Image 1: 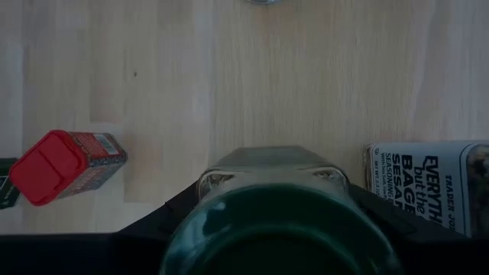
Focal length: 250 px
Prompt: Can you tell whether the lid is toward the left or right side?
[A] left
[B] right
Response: [A] left

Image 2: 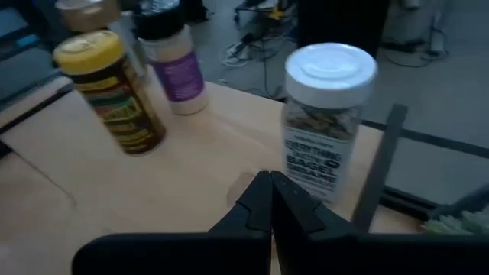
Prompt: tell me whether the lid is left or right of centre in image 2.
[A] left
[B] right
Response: [B] right

